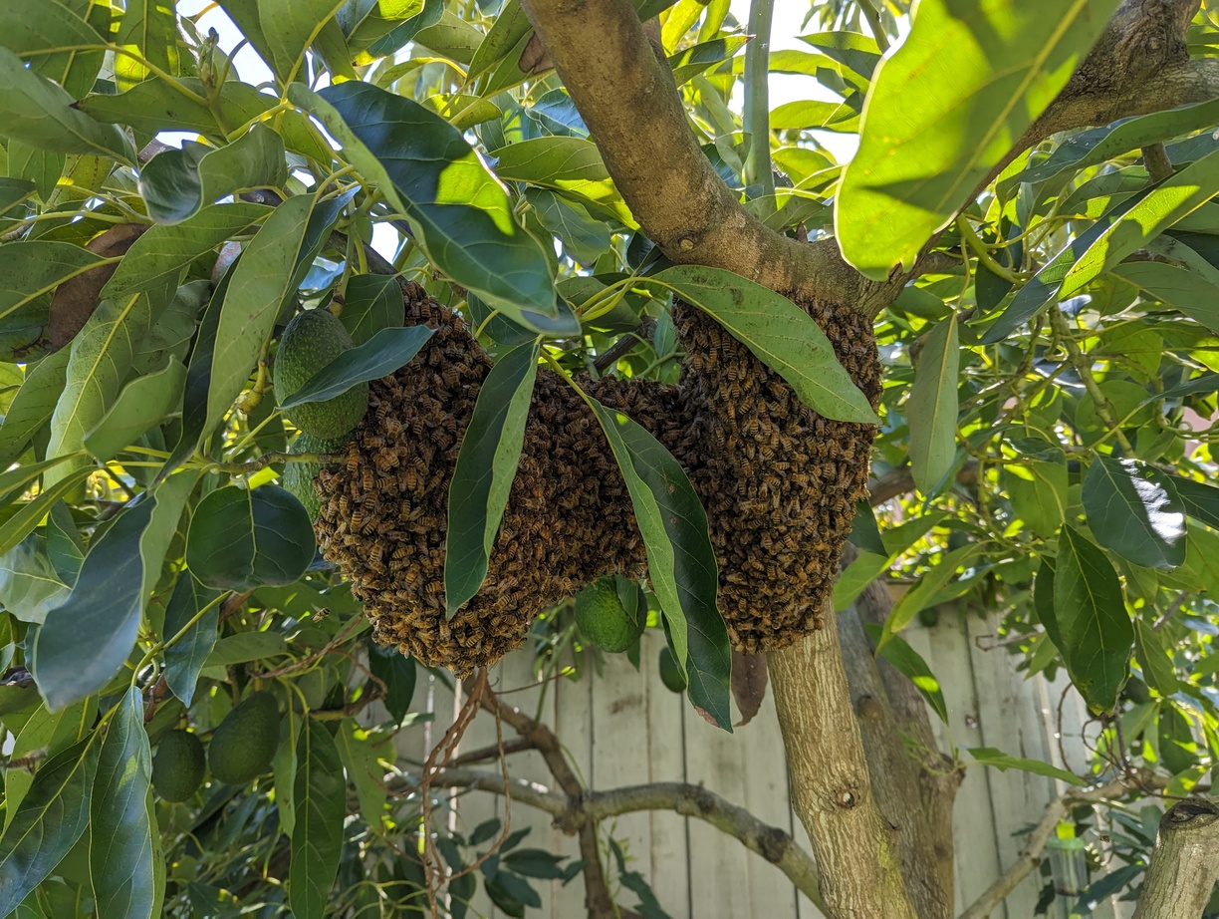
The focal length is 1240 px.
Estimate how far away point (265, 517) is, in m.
0.82
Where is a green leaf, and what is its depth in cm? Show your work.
Pixel: (676, 560)
Endpoints: (625, 417), (730, 732)
Span in the image = sqrt((730 - 625)^2 + (732 - 417)^2) = 332 px
Physical span: about 22.8 cm
Distance = focal length * physical span / span in the image = 1240 * 22.8 / 332 = 85.2 cm
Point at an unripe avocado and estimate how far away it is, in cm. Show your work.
Pixel: (306, 363)
Endpoints: (301, 311), (332, 437)
Span in the image = sqrt((332 - 301)^2 + (437 - 311)^2) = 130 px
Physical span: about 8.3 cm
Distance = focal length * physical span / span in the image = 1240 * 8.3 / 130 = 79.2 cm
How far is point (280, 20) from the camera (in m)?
0.76
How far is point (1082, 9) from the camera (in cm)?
55.5
